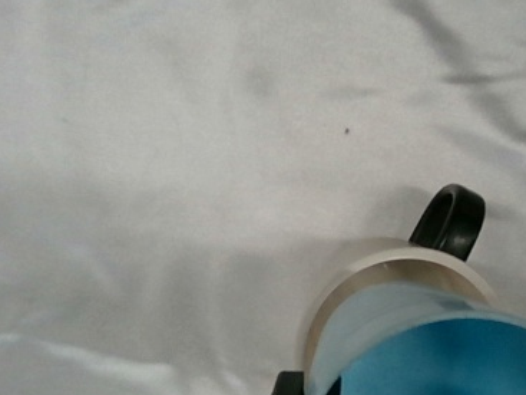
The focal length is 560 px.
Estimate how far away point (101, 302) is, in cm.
31.4
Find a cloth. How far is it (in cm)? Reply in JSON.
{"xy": [184, 75], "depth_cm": 30.9}
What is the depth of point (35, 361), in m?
0.315
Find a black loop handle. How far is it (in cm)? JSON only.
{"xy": [450, 221], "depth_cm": 25.4}
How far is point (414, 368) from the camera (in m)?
0.203
